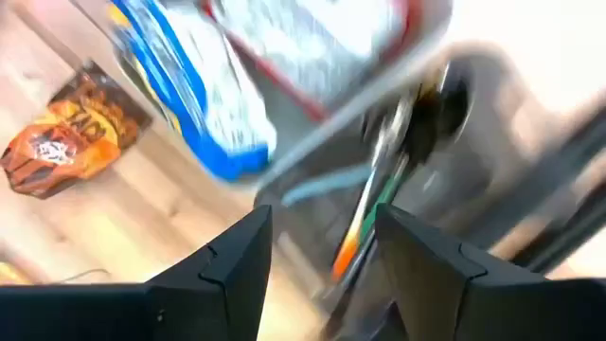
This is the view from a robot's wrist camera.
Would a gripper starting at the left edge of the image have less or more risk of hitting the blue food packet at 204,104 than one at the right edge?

more

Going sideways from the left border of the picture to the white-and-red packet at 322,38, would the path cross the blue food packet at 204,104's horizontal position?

yes

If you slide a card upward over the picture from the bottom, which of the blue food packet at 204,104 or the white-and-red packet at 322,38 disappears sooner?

the blue food packet

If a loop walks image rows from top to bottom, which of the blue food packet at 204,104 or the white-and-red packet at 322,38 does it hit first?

the white-and-red packet

